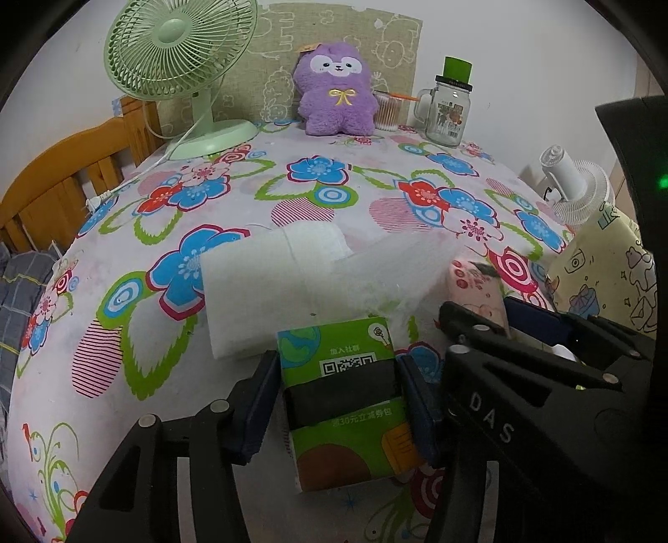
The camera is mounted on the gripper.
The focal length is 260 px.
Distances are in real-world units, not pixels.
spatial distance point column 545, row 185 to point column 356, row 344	100.7 cm
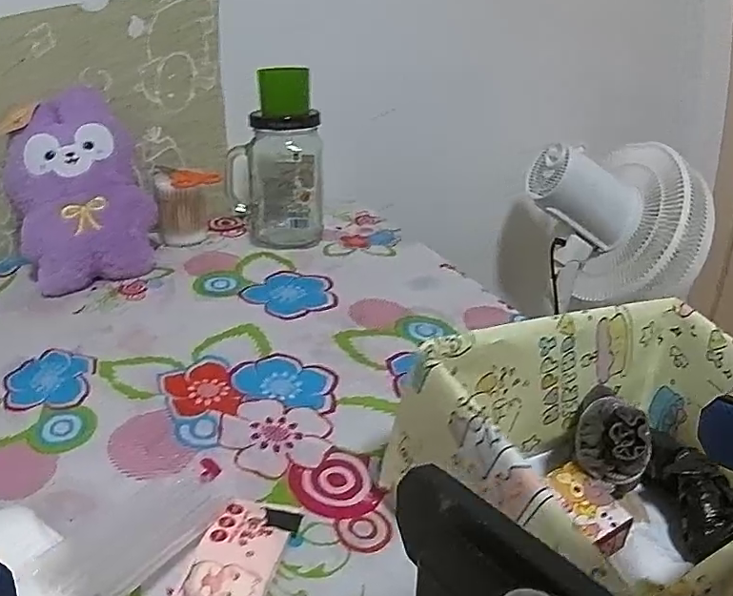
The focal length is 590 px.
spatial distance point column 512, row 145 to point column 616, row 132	26.1 cm
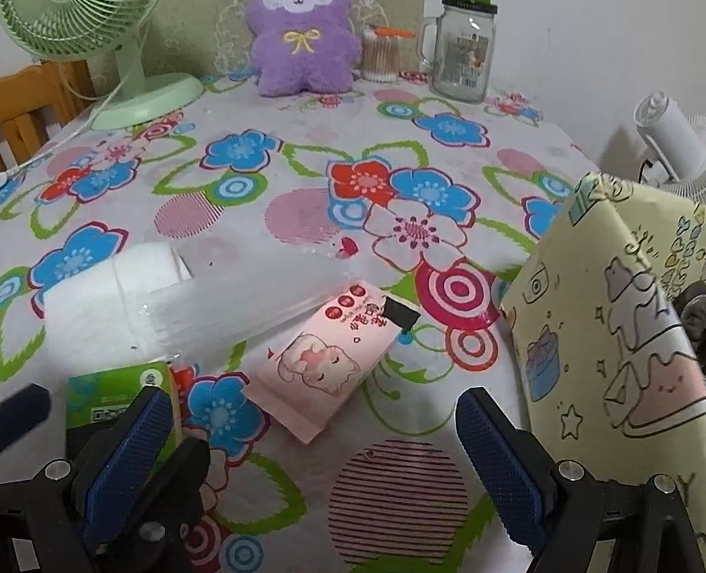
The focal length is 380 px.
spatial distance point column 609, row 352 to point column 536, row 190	23.9 cm
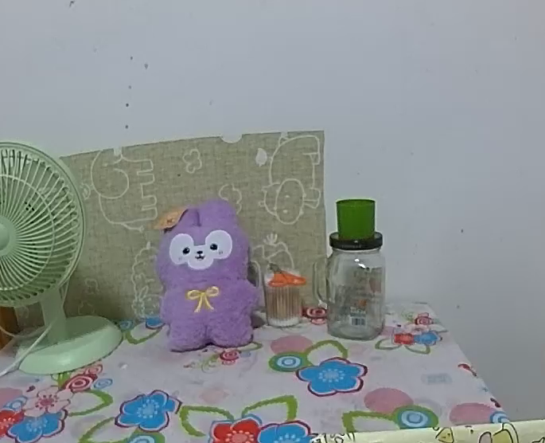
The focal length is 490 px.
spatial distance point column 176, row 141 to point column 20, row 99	28.9 cm
